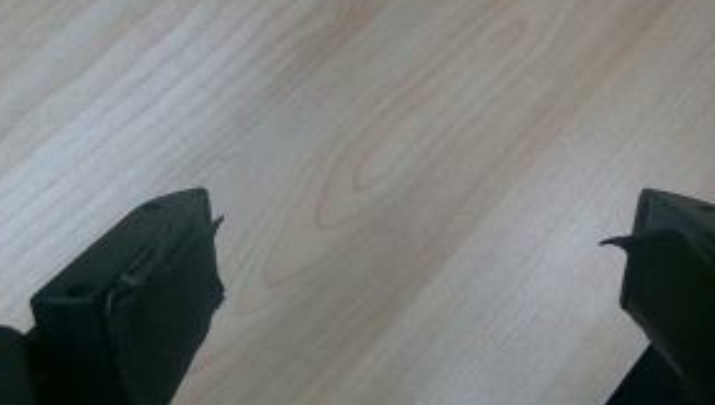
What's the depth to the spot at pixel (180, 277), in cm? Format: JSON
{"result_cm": 8.7}

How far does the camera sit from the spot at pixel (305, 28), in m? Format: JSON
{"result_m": 0.227}

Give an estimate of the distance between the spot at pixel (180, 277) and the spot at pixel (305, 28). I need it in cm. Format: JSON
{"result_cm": 16.3}

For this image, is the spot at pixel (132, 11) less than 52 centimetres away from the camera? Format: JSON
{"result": true}

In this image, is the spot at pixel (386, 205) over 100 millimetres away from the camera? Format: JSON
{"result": true}

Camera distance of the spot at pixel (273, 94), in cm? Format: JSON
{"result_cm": 22.1}

